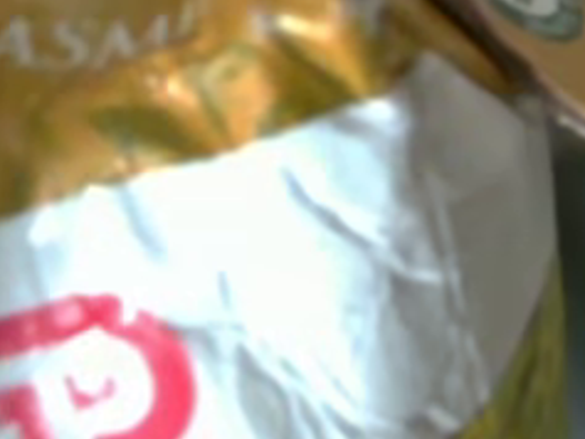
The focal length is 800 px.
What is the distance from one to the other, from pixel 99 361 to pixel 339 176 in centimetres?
2.0

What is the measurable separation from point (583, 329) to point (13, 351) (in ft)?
0.27

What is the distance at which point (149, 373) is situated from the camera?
2.11 inches

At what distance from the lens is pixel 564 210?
4.16 inches

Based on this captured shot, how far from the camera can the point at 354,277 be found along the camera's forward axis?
0.05m

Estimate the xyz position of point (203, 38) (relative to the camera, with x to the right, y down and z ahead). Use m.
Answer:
(-0.006, -0.012, 0.051)

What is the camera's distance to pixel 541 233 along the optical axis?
0.202ft

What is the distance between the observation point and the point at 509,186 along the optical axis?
0.06 metres

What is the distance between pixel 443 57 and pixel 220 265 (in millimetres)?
20

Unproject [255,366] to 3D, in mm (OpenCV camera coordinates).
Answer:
(-2, 9, 53)

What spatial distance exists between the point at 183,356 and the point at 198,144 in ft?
0.05

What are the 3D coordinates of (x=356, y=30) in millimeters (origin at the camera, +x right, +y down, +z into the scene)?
(4, -12, 48)

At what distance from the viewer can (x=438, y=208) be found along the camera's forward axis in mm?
53

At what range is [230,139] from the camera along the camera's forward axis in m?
0.05

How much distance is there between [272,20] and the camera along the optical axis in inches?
1.94

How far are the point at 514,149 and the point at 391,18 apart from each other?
1.6cm

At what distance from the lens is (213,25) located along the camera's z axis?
0.05 meters
